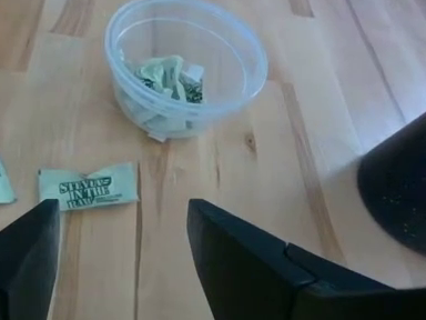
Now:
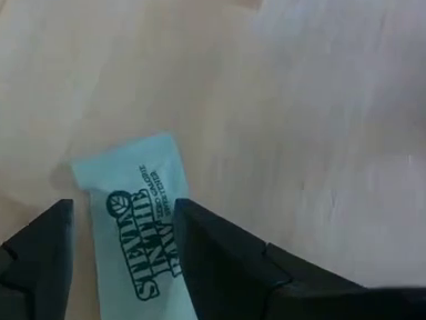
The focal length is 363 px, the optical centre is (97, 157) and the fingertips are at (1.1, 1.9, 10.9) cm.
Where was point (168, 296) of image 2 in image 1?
out of view
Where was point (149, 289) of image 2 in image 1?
out of view
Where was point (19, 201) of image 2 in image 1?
out of view
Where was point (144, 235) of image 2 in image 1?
out of view
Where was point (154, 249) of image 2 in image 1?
out of view
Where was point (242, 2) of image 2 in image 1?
[18, 69]
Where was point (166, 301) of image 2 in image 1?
out of view
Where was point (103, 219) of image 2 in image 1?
out of view
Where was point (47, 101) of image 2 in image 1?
out of view
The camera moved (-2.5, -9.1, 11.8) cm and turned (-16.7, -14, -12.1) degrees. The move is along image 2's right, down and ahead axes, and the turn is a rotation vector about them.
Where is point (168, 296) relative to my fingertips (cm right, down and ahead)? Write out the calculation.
Same point in image 1: out of view, so can't triangulate
Estimated depth ≈ 9.9 cm
Right of the camera = (x − centre x) × depth ÷ focal length = (168 − 97) × 9.9 ÷ 363 = 1.9 cm
Down from the camera = (y − centre y) × depth ÷ focal length = (296 − 157) × 9.9 ÷ 363 = 3.8 cm
Offset = (right, down, depth) − fingertips = (1.9, 3.8, 9.9) − (1.1, 1.9, 10.9) = (0.8, 1.9, -1.0) cm
Would closing now pinch that exact spot? maybe
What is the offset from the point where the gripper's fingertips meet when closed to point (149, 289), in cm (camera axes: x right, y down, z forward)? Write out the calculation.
Same point in image 1: out of view, so can't triangulate
Estimated depth ≈ 9.8 cm
Right of the camera = (x − centre x) × depth ÷ focal length = (149 − 97) × 9.8 ÷ 363 = 1.4 cm
Down from the camera = (y − centre y) × depth ÷ focal length = (289 − 157) × 9.8 ÷ 363 = 3.6 cm
Offset = (right, down, depth) − fingertips = (1.4, 3.6, 9.8) − (1.1, 1.9, 10.9) = (0.3, 1.7, -1.1) cm
Would closing now pinch that exact spot? maybe
